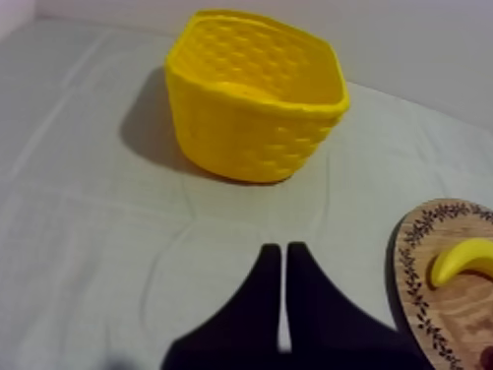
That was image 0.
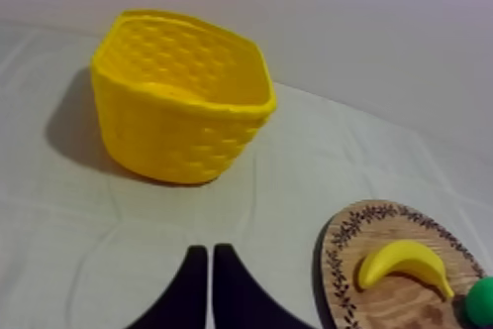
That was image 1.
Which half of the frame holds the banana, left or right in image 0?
right
